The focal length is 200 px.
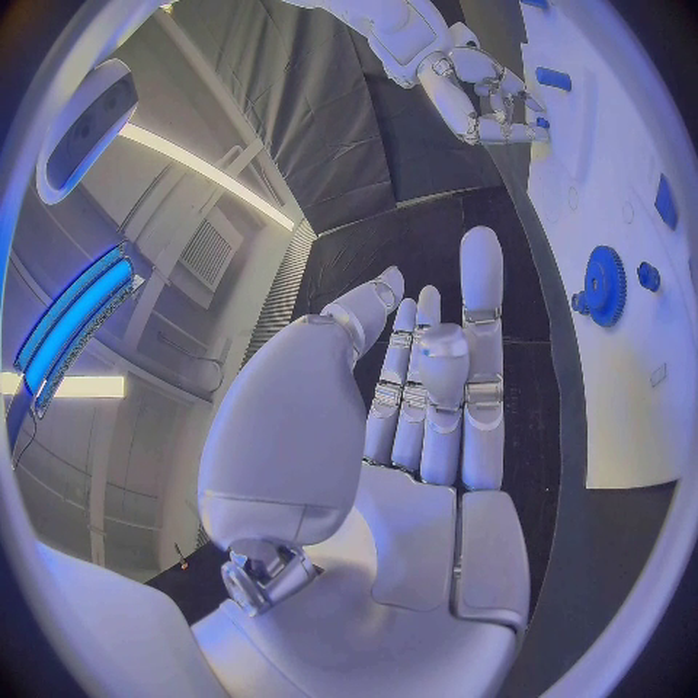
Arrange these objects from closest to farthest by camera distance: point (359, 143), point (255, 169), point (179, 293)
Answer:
1. point (359, 143)
2. point (179, 293)
3. point (255, 169)

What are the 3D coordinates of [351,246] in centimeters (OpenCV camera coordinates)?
(-1.5, -51.6, 115.4)

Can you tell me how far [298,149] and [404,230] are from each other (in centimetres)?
74.4

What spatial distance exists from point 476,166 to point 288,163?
3.643 feet

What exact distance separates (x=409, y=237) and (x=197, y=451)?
6.223 feet

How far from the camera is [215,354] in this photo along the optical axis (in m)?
1.412

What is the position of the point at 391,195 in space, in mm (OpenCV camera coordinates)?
(233, -757, 1052)

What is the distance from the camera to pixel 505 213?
0.750 m

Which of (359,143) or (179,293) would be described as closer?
(359,143)

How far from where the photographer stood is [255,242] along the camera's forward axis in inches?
71.39

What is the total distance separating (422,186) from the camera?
990 mm

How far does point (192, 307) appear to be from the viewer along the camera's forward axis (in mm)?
1392

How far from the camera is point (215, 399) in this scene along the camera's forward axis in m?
1.293

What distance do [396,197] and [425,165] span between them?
248 mm

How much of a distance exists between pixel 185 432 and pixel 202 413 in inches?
8.24

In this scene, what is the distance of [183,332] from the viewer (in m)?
1.314

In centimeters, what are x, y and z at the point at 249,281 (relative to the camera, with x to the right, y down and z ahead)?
(-97.0, -51.8, 164.7)

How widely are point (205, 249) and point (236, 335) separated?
72.1cm

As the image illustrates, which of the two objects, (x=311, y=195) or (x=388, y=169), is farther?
(x=311, y=195)

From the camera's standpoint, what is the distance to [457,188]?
0.927m

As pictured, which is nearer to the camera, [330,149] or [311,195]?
[330,149]

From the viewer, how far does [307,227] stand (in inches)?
59.36

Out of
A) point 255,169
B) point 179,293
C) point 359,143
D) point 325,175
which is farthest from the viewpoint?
point 255,169
